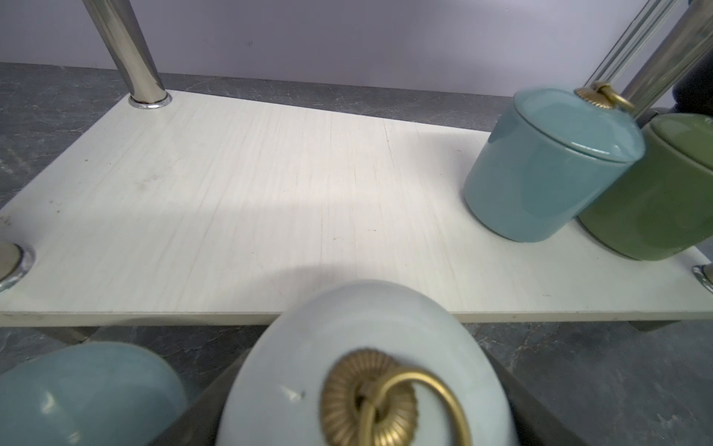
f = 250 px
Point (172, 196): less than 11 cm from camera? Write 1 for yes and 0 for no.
0
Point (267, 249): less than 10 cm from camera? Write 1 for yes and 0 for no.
0
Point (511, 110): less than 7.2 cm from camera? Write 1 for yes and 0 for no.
0
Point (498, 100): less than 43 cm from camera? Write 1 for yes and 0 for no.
0
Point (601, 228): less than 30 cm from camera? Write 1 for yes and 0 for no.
1
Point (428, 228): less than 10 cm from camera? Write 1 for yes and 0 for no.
0
